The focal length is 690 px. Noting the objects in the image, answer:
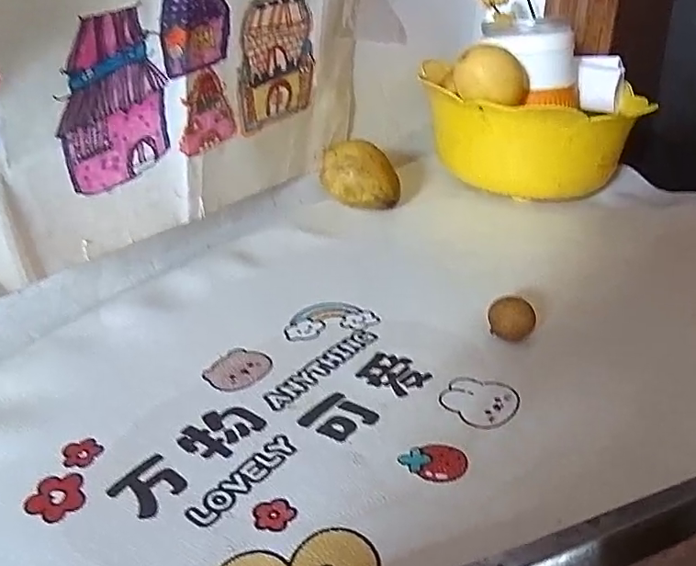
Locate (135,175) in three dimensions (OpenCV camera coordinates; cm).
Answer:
(-14.1, -7.4, 43.4)

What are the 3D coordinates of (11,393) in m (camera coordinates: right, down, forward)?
(-0.198, 0.053, 0.359)

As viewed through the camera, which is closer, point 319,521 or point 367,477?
point 319,521

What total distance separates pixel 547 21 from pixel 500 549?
476 millimetres

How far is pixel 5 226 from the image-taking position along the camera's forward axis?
361 mm

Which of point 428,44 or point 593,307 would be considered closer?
point 593,307

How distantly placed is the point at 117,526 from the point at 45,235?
19.1 cm

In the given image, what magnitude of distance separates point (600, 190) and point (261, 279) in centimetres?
35.1

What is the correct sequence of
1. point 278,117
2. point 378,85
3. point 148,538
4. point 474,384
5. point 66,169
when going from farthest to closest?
point 378,85, point 278,117, point 66,169, point 474,384, point 148,538

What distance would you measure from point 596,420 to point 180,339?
246 millimetres

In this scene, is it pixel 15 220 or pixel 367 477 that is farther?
pixel 15 220

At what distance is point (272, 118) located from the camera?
0.515 meters

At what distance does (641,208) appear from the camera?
601 millimetres

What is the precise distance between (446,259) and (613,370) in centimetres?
16.5

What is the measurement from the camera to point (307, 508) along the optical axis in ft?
0.929

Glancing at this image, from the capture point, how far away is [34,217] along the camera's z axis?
1.244ft

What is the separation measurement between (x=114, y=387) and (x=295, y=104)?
27.0cm

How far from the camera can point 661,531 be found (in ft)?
0.808

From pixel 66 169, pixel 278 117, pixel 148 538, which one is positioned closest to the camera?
pixel 148 538

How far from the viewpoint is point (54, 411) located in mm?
345

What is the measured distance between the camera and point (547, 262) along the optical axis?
0.495 metres

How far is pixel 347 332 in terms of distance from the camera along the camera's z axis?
1.351 feet

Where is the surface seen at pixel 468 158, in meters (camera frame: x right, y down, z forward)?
(0.102, -0.111, 0.589)
